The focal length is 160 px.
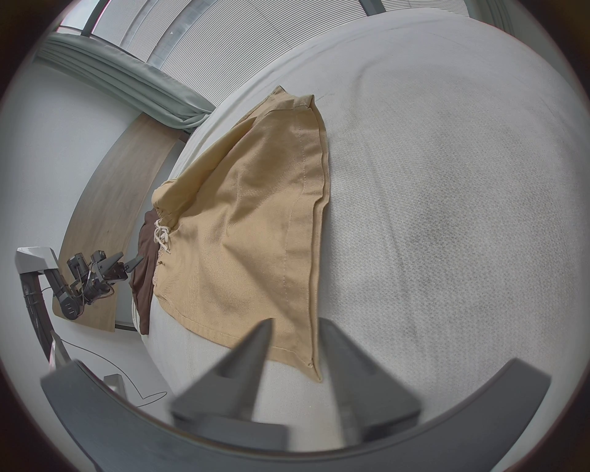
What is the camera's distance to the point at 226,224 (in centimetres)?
18.1

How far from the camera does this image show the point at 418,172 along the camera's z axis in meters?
0.081

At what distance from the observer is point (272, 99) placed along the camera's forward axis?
0.259 m

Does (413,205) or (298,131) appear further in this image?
(298,131)

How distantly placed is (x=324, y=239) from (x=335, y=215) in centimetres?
1.9

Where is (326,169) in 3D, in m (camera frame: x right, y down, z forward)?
(0.026, -0.055, 0.123)

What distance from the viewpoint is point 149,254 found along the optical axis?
370 millimetres

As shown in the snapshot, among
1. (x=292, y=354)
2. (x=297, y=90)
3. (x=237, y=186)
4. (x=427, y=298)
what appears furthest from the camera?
(x=297, y=90)

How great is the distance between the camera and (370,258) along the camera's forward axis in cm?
8.6

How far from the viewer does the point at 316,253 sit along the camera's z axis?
0.098 metres

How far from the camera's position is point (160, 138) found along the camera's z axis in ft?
2.779

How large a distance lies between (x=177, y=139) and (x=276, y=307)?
4.887 feet

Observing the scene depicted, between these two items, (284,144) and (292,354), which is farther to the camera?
(284,144)

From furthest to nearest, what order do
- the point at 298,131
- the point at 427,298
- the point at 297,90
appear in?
the point at 297,90, the point at 298,131, the point at 427,298

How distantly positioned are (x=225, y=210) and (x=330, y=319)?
17.4cm

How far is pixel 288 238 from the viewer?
113mm

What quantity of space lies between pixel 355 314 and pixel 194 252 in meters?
0.224

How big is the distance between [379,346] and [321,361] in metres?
0.038

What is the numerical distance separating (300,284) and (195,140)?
0.997 meters

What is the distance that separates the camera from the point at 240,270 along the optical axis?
0.490 feet

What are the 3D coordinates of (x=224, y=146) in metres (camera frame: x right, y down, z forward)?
(-0.091, -0.117, 0.180)

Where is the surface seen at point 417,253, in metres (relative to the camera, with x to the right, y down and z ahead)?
(0.066, 0.009, 0.071)
